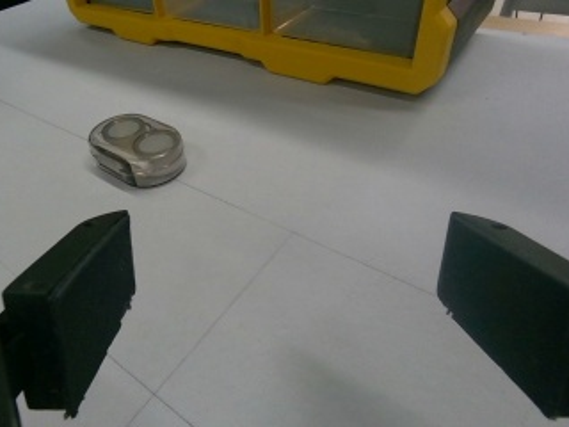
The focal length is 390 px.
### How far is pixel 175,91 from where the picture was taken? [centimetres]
Maybe 29.9cm.

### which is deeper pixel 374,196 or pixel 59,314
Farther: pixel 374,196

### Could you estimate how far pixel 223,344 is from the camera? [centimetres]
Close to 14.9cm.

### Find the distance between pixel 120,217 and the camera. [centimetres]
Roughly 8.8cm.

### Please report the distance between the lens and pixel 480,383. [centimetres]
13.9cm.

